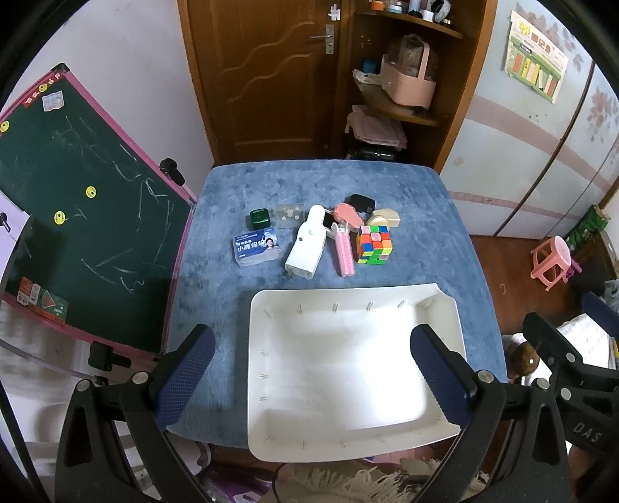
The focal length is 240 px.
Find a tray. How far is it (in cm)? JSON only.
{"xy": [336, 385], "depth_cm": 33.8}
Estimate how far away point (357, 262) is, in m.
0.450
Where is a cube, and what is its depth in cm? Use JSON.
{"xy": [375, 247], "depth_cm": 40.6}
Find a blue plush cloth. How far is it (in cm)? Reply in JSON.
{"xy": [433, 248], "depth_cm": 46.7}
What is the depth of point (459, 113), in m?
0.615
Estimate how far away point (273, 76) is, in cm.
102.9
